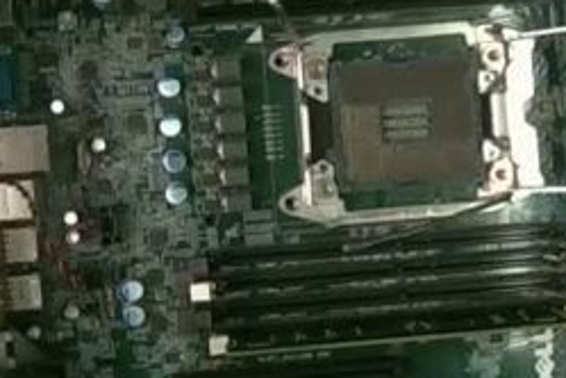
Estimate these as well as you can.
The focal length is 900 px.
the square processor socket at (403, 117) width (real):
0.058 m
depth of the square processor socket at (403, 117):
0.352 m
